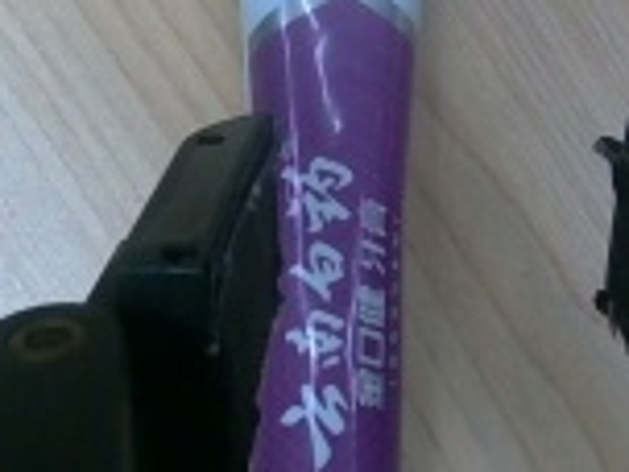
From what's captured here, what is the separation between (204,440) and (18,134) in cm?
11.8

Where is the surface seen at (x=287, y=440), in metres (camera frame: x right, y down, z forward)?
(-0.004, 0.036, 0.162)

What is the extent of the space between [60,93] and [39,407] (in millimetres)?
125

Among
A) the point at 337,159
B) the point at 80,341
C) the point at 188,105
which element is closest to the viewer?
the point at 80,341

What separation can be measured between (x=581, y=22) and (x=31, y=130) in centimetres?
11.5

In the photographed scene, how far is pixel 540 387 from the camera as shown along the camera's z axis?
7.63 inches

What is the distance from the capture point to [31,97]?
7.04 inches

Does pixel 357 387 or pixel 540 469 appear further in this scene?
pixel 540 469

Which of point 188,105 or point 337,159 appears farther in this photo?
point 188,105

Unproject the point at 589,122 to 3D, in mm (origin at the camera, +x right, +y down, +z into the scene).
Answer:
(59, -24, 187)

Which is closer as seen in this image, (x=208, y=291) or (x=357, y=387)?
(x=208, y=291)

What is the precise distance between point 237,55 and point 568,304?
0.286 ft

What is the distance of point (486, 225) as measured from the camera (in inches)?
7.42

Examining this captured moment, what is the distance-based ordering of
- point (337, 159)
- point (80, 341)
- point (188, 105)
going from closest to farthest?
point (80, 341)
point (337, 159)
point (188, 105)

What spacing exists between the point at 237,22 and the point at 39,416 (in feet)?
0.42

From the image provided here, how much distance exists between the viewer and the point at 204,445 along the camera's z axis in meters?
0.08

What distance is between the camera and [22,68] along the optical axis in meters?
0.18

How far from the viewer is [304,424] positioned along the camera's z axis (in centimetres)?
16.1

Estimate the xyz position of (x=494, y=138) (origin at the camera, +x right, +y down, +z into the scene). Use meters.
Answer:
(0.038, -0.021, 0.186)

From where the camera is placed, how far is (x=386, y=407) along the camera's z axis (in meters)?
0.17

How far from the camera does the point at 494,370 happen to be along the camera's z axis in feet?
0.63

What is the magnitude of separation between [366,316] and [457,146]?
46 mm

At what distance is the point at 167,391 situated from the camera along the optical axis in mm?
77
